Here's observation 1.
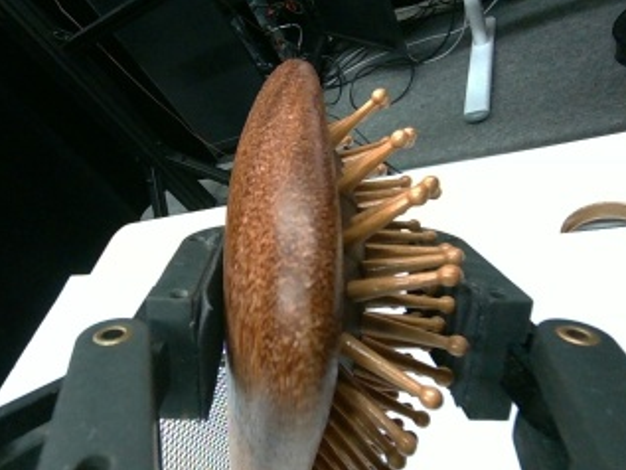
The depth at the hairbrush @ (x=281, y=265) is 0.066 m.
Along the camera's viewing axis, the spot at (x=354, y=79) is 1.726 m out.
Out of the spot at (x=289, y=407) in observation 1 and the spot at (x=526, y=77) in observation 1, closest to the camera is the spot at (x=289, y=407) in observation 1.
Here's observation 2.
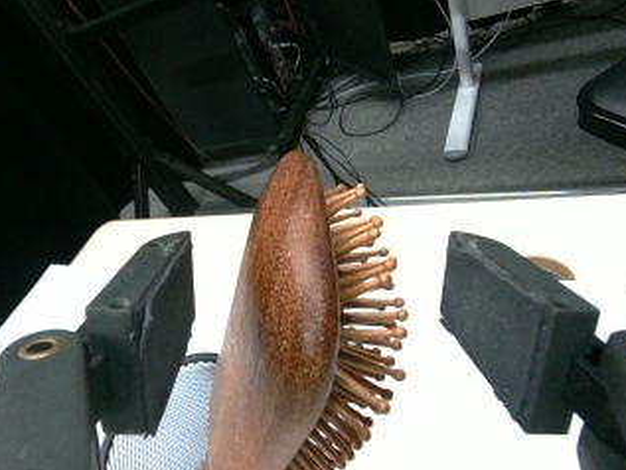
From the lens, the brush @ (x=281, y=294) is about 0.091 m away.
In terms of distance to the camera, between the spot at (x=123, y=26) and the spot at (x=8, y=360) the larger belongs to the spot at (x=123, y=26).
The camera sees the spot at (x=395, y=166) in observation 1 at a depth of 1.328 m.
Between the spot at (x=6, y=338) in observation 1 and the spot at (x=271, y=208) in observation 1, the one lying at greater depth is the spot at (x=6, y=338) in observation 1.
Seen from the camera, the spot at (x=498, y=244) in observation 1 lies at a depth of 0.277 m.
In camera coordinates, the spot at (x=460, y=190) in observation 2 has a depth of 1.248 m.
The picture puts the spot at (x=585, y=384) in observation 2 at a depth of 0.069 m.
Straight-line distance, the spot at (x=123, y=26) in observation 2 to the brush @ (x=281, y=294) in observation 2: 1.277 m.
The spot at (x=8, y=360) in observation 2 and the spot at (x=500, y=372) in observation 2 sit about 0.082 m from each other.
